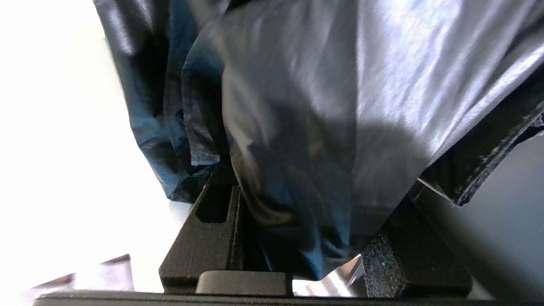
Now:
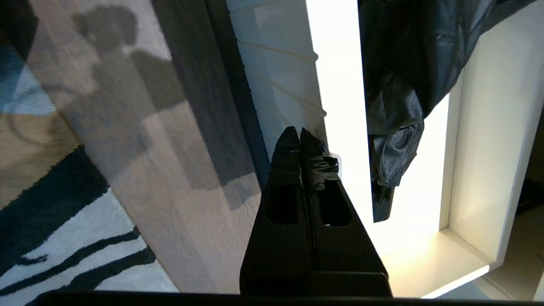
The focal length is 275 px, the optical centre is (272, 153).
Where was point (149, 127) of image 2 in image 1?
out of view
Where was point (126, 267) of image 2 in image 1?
out of view
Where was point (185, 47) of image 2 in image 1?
out of view
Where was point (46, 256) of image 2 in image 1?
out of view
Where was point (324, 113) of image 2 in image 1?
out of view
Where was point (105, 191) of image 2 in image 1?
out of view
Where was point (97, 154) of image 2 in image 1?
out of view
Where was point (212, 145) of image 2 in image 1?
out of view
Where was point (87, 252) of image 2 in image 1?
out of view
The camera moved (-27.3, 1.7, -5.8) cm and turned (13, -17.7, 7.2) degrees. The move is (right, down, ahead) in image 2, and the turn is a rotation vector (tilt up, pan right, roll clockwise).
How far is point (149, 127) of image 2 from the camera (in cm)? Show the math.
Same point in image 1: out of view, so can't triangulate
Depth by eye ~ 47.7 cm
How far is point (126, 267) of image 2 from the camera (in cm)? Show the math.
Same point in image 1: out of view, so can't triangulate
Depth by eye ~ 56.4 cm
